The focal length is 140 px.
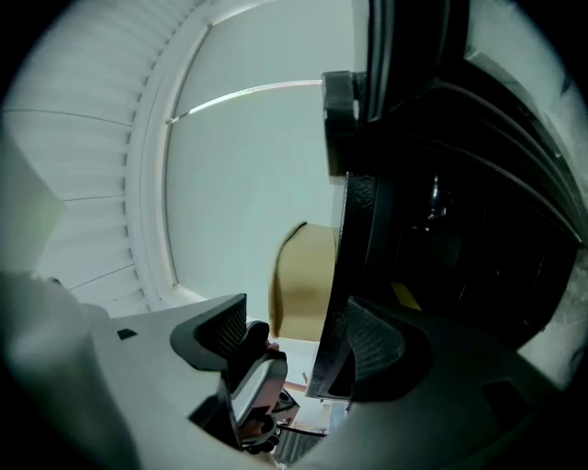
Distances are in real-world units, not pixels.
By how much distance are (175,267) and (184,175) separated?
950 mm

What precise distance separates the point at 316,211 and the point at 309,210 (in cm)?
4.2

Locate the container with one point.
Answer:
[308,276]

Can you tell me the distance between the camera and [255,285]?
93.9 cm

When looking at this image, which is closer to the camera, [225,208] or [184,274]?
[225,208]

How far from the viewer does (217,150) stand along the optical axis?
0.83 m

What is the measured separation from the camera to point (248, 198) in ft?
2.76

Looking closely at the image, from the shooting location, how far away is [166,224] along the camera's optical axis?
3.525 feet

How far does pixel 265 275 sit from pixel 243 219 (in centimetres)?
40.3

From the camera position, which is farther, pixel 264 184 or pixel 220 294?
pixel 220 294

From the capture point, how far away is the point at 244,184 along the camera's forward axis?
0.83 meters

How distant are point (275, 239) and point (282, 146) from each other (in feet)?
1.84

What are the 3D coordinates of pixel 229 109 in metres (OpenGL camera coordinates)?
(-0.473, 0.880, -0.758)

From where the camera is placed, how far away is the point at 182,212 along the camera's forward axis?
1000 mm

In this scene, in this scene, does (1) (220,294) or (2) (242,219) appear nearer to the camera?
(2) (242,219)

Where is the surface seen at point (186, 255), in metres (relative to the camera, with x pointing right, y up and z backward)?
(-1.000, -0.228, -1.081)

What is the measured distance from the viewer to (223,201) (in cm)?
88.3

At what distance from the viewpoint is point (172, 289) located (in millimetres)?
1155
